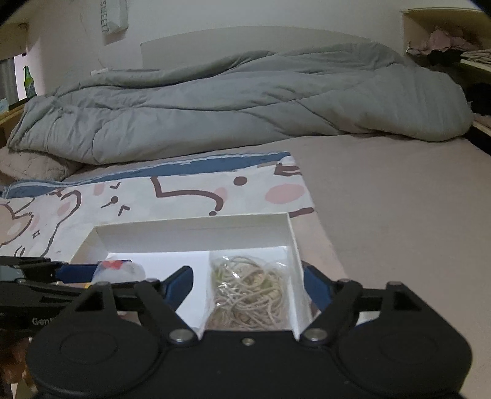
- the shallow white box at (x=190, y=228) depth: 264 mm.
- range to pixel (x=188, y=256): 272 mm.
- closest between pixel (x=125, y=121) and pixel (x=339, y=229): Pixel (x=339, y=229).
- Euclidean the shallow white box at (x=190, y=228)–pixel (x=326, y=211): 208 mm.
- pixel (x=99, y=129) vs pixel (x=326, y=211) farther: Pixel (x=99, y=129).
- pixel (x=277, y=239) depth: 268 mm.
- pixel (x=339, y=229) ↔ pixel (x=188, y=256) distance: 211 mm.
